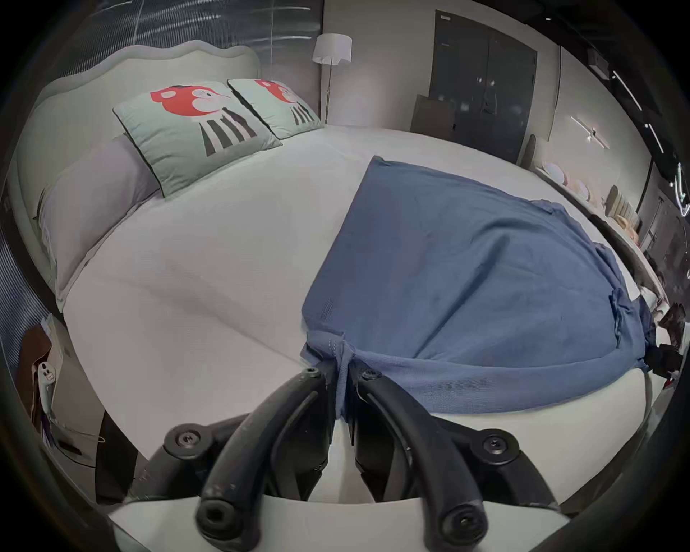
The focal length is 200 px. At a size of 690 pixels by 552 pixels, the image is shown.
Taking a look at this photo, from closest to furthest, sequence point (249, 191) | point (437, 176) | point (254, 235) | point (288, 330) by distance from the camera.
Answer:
point (288, 330)
point (254, 235)
point (249, 191)
point (437, 176)

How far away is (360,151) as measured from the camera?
48.3cm

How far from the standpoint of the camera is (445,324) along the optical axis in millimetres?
143

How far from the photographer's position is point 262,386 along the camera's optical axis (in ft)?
0.372

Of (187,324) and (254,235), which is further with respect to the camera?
(254,235)

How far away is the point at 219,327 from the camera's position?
0.137 metres

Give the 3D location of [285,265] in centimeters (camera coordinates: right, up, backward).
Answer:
(-5.5, 0.9, -18.1)

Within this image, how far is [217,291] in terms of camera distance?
0.518 feet

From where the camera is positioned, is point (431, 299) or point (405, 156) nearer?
point (431, 299)

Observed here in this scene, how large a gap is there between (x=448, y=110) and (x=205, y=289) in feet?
6.938

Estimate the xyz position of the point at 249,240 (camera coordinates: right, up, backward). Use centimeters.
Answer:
(-10.2, 3.7, -20.1)

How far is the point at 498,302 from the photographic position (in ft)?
0.498

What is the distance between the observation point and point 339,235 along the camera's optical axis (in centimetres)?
21.2

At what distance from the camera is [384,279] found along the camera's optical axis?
0.174 meters

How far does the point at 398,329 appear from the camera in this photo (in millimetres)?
142

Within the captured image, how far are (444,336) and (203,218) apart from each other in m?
0.318

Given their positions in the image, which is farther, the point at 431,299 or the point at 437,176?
the point at 437,176

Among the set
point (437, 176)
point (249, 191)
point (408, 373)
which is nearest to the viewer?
point (408, 373)

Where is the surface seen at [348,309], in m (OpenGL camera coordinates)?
(0.002, -0.026, -0.154)

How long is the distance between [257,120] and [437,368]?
2.283 feet

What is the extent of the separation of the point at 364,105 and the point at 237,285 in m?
2.798

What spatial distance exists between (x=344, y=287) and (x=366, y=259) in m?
0.039

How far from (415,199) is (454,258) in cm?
12.3
